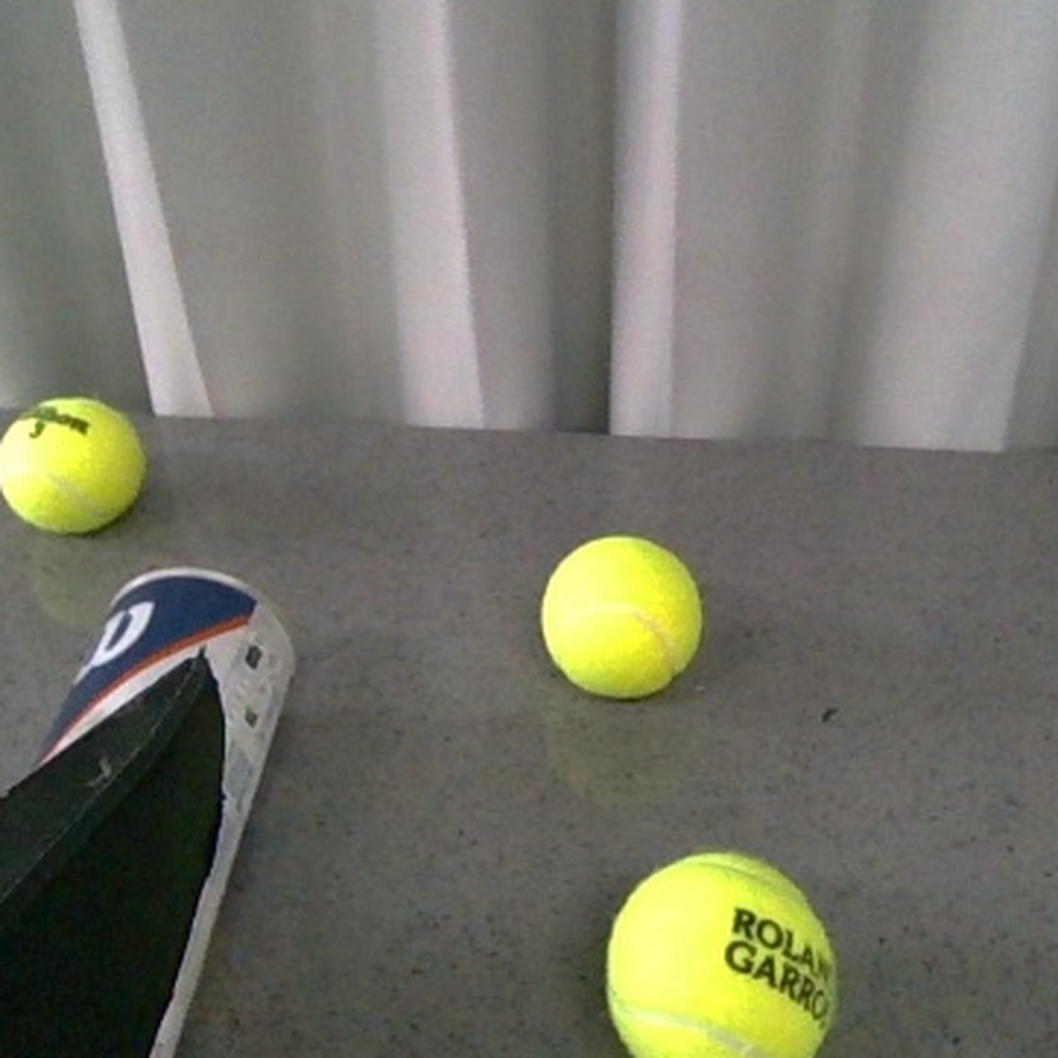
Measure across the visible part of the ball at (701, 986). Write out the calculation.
Physical size: about 6.0 cm
Opposite edges: (617, 1029), (821, 927)
Size in the image = sqrt((821 - 617)^2 + (1029 - 927)^2) = 228 px
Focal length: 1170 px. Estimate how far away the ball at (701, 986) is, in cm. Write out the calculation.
Distance = focal length * physical size / size in the image = 1170 * 6.0 / 228 = 30.8 cm
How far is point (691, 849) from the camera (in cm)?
40.0
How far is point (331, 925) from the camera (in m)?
0.377
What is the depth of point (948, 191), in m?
0.619
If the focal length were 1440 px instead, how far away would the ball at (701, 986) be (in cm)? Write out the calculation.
Distance = focal length * physical size / size in the image = 1440 * 6.0 / 228 = 37.9 cm
